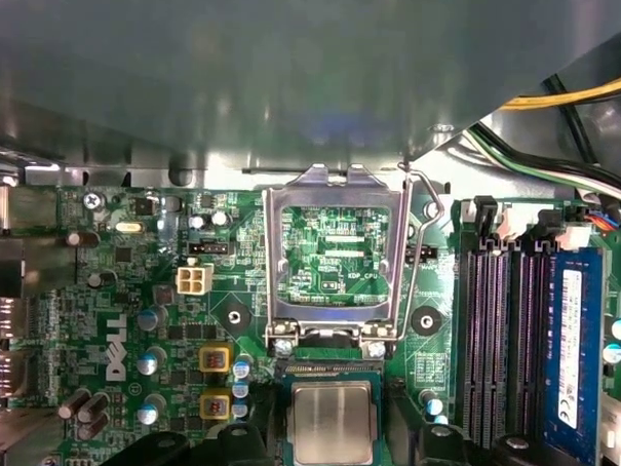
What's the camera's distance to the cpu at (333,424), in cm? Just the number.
15.0

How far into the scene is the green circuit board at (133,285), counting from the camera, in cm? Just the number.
15.7

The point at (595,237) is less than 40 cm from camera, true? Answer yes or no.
yes

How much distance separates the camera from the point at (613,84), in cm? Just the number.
11.8

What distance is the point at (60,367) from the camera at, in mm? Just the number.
156

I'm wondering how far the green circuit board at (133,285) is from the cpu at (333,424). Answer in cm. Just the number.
9.3

